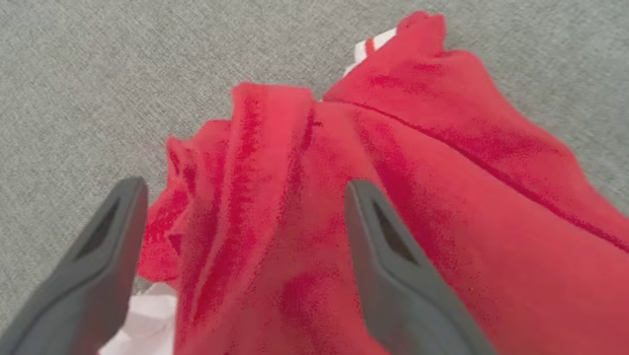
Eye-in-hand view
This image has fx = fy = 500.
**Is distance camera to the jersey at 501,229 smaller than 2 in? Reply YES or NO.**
NO

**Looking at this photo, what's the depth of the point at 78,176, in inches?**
approx. 8.0 in

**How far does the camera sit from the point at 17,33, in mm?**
approx. 234 mm

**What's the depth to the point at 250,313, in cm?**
approx. 13.3 cm

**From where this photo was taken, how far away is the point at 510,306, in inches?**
approx. 5.2 in

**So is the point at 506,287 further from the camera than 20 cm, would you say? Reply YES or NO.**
NO

